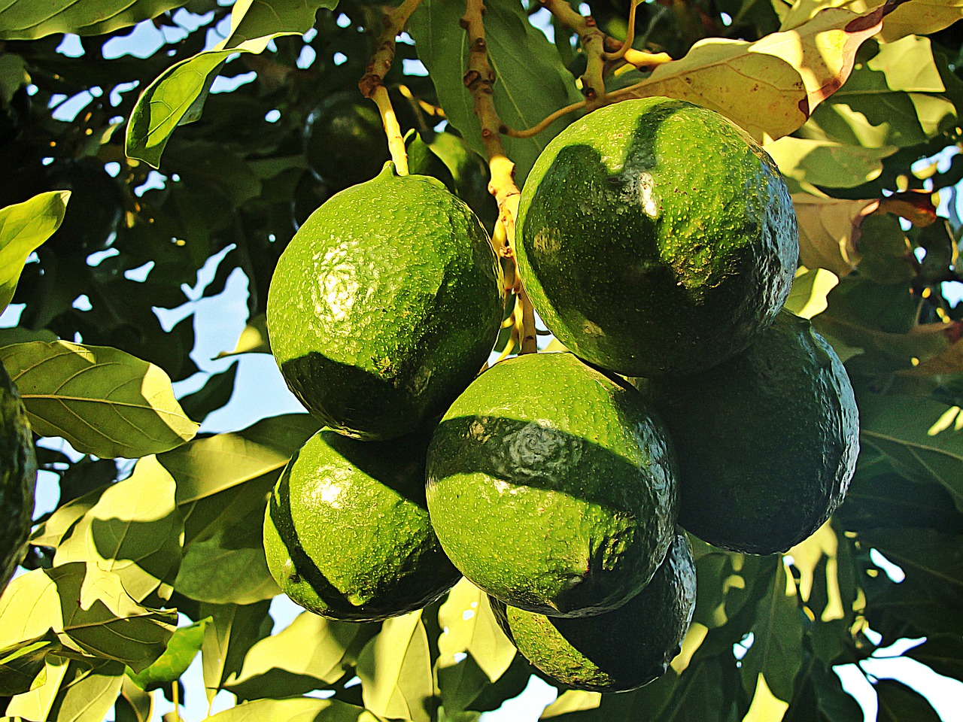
What's the z-distance of the green leaf at (236, 454) from the camera? [cm] No need to be exact.
53
Need to know the nearer one: the green avocado at (655, 238) or the leaf at (767, 73).
green avocado
Tell me the distance from the viewpoint to the surface at (159, 119). [cm] No need to be exact.
40
Range to the dark green leaf at (172, 657)? [cm] No need to be exact.
47
Say the depth of the cluster of avocado at (572, 420). [cm] No need to be exact.
40
